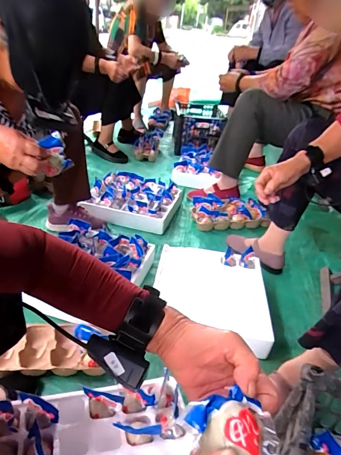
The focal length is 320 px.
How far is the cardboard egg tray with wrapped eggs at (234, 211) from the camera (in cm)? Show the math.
Edge pixels: (191, 214), (266, 211)
True size ≈ 32.1 cm
Size in pixels = √((266 − 191)² + (214 − 211)²) = 75 px
Distance = focal length × true size / size in pixels = 320 × 32.1 / 75 = 137.0 cm
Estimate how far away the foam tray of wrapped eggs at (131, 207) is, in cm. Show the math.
Edge pixels: (90, 190), (177, 210)
True size ≈ 39.3 cm
Size in pixels = √((177 − 90)² + (210 − 190)²) = 89 px
Distance = focal length × true size / size in pixels = 320 × 39.3 / 89 = 141.3 cm
